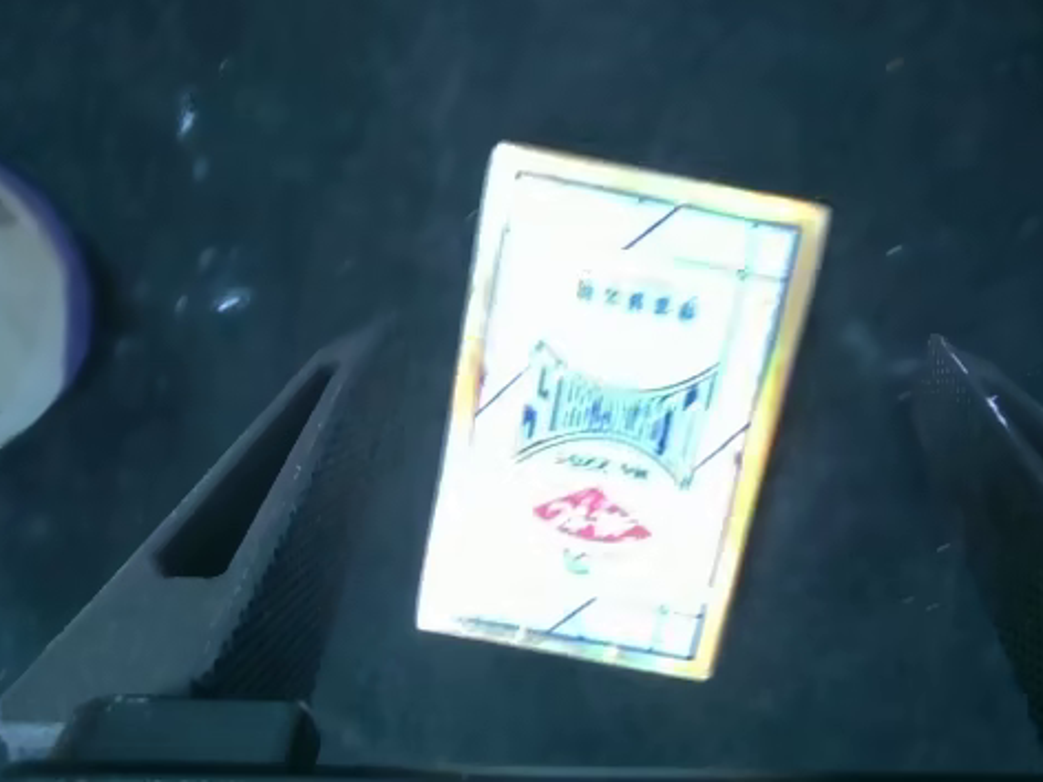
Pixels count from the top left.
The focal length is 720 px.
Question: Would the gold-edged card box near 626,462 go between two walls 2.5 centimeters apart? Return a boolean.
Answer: False

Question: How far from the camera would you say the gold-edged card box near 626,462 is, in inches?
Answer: 5.2

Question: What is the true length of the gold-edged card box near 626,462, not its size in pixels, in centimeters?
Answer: 9.3

